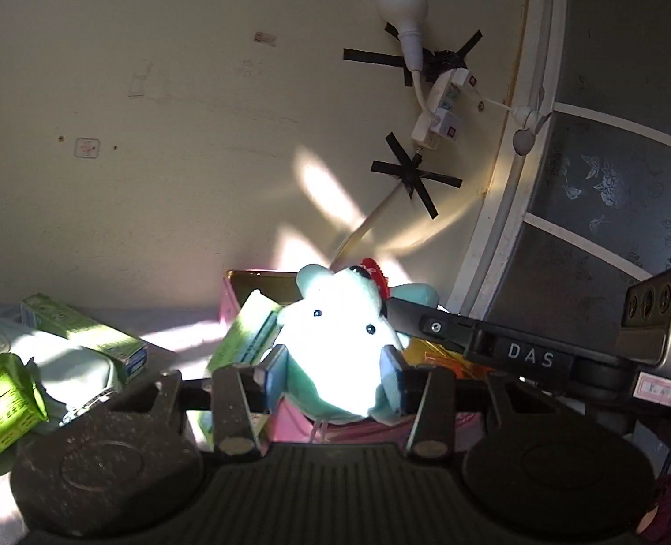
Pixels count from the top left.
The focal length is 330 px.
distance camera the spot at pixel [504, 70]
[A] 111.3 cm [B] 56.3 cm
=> [B] 56.3 cm
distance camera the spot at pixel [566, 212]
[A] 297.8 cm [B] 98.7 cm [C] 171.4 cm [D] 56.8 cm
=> [D] 56.8 cm
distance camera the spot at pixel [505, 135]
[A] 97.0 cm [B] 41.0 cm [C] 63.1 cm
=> [C] 63.1 cm
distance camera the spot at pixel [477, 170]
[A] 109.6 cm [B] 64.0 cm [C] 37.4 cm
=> [B] 64.0 cm
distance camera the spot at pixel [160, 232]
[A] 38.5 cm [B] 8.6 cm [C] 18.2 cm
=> [A] 38.5 cm
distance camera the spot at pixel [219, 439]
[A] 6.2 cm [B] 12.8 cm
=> [A] 6.2 cm
